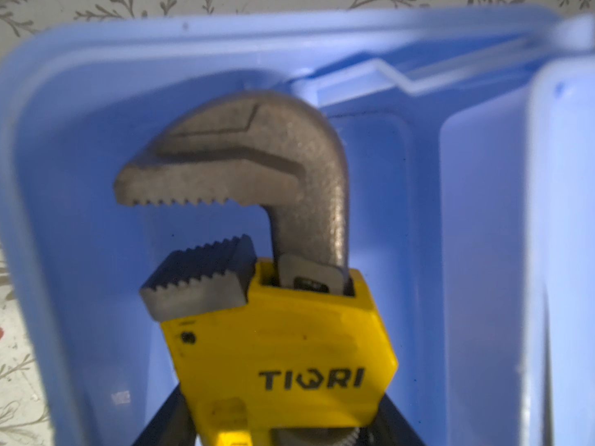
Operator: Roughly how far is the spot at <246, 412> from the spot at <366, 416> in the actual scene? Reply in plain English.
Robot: That's roughly 3.2 cm.
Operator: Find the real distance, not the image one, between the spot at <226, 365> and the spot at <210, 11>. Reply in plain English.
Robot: That's roughly 13.7 cm.
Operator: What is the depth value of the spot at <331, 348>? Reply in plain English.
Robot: I'd say 6.7 cm.
